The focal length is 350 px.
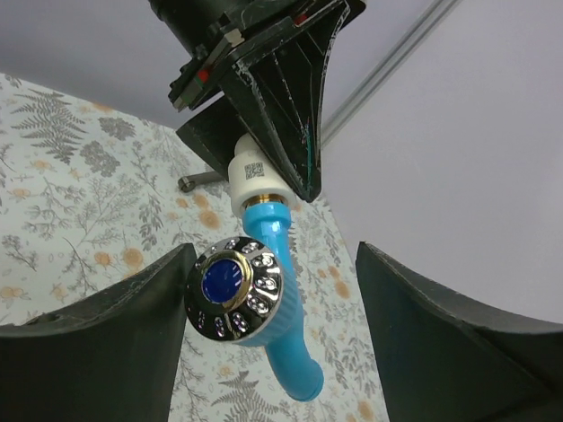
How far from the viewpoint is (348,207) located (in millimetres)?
832

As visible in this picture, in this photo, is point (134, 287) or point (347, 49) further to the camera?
point (347, 49)

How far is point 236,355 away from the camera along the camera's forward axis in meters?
0.49

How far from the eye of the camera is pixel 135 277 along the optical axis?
0.10 meters

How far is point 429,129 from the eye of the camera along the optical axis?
0.69 meters

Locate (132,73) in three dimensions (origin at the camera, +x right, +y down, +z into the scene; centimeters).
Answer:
(-28.1, -26.0, 65.8)

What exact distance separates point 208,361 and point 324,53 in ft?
1.33

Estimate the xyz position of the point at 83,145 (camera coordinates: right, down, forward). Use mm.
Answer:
(-313, -104, 549)

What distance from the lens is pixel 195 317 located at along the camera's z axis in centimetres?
12.2

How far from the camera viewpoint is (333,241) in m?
0.80

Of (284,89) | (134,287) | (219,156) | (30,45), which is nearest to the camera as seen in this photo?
(134,287)

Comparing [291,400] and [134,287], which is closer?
[134,287]

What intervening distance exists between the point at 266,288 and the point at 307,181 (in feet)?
0.30

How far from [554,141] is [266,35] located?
0.55 meters

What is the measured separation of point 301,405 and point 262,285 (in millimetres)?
459

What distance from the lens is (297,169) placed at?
193 millimetres

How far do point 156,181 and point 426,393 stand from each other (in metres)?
0.57

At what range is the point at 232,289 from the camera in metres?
0.12

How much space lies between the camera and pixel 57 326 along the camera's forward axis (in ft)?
0.22

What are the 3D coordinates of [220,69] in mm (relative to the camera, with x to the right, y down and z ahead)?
(-29, -67, 167)

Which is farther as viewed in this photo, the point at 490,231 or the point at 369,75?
the point at 369,75

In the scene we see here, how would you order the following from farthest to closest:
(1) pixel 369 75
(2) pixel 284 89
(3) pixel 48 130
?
1. (1) pixel 369 75
2. (3) pixel 48 130
3. (2) pixel 284 89

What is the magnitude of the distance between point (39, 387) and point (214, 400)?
431 mm
